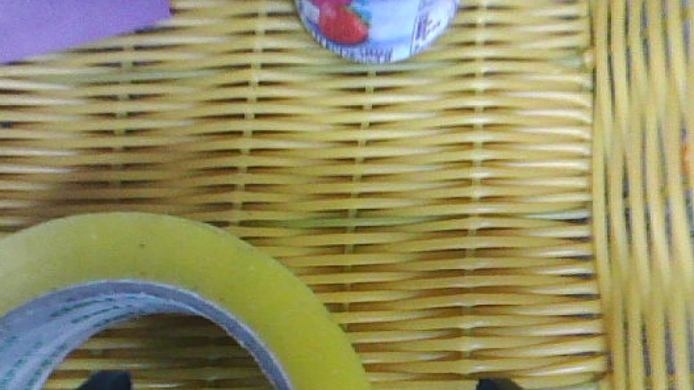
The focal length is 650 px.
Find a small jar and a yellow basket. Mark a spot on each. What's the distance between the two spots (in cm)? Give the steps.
Small jar: at (375, 12), depth ≈ 16.2 cm
Yellow basket: at (500, 202), depth ≈ 18.3 cm
Offset in the image plane ≈ 5.9 cm
Depth offset = 18.3 − 16.2 = 2.1 cm
Total distance = √(offset in the image plane² + depth offset²) = √(5.9² + 2.1²) = 6.3 cm
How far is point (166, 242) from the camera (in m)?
0.139
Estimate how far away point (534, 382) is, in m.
0.175
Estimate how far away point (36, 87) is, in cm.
19.2
